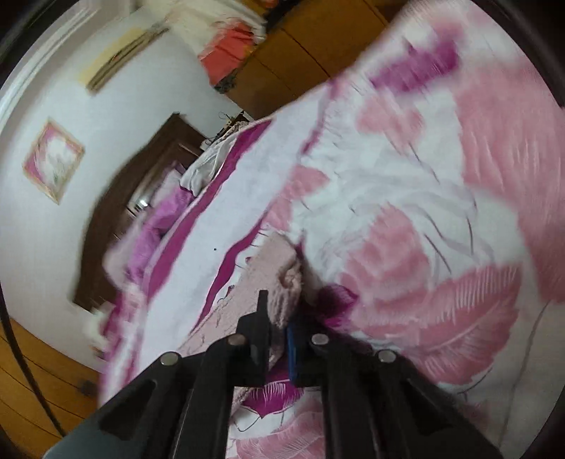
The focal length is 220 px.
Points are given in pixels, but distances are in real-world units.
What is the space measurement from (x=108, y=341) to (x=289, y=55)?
7.656ft

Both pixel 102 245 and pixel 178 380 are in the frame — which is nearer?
pixel 178 380

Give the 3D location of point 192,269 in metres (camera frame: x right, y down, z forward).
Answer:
(-0.101, 0.035, 0.262)

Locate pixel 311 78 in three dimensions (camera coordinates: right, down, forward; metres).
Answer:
(0.244, -1.009, 1.045)

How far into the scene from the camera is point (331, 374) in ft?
0.188

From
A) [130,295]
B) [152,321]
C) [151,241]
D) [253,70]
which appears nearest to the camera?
[152,321]

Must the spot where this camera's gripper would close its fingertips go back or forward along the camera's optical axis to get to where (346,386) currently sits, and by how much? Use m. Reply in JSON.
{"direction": "back", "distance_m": 0.078}

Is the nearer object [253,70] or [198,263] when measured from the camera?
[198,263]

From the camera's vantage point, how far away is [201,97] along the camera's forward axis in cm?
164.5

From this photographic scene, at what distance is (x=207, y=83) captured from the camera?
1.613 m

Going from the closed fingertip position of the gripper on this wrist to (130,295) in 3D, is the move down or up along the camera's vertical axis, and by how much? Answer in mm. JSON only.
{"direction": "down", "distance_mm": 179}

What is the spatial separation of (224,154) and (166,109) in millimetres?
1636

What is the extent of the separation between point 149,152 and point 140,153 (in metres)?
0.090

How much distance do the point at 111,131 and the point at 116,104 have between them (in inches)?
10.74

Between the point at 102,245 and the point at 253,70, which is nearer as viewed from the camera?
the point at 253,70

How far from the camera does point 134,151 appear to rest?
150.6 centimetres

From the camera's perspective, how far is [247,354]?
74mm

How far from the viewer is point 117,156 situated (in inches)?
56.75

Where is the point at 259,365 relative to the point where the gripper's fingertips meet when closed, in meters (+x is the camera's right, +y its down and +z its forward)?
(-0.006, 0.007, -0.061)

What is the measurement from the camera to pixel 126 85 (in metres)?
1.258

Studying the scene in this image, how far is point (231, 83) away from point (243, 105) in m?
0.282

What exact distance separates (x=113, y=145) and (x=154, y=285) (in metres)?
1.797

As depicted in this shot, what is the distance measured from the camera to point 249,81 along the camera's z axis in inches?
53.13

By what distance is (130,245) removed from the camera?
58.17 inches

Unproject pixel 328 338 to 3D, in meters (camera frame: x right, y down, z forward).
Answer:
(0.022, 0.037, 0.076)

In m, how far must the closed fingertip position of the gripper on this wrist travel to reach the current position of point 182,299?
0.168

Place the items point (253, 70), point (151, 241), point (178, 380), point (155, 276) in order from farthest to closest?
point (253, 70), point (151, 241), point (155, 276), point (178, 380)
